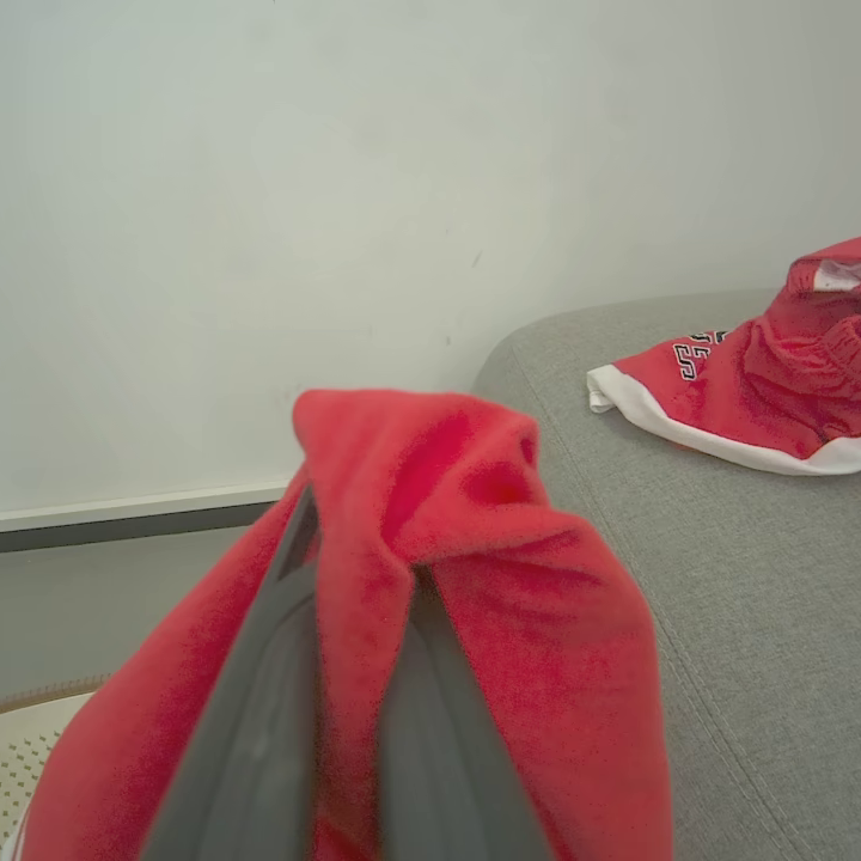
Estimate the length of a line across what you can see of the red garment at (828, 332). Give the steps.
Physical size ≈ 13.2 cm
Opposite edges: (828, 249), (828, 474)
Size in pixels = 474 - 249 = 225 px
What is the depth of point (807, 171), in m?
0.605
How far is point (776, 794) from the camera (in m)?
0.241
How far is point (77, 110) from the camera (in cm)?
52.9
